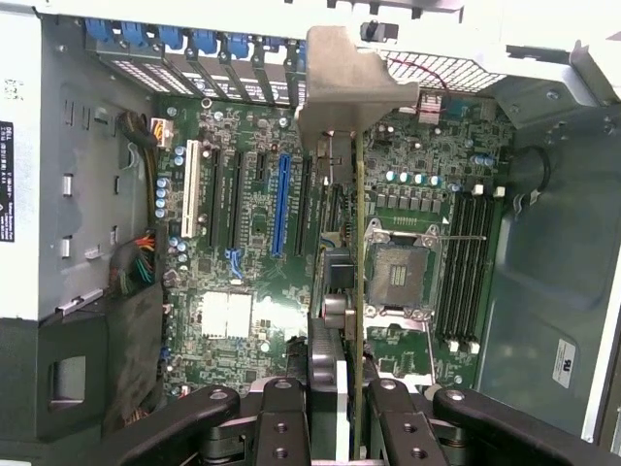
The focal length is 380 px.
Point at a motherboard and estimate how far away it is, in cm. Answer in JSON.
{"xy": [250, 214], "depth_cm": 35.2}
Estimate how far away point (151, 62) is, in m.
0.243
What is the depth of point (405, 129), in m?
0.346
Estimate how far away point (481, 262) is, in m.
0.360
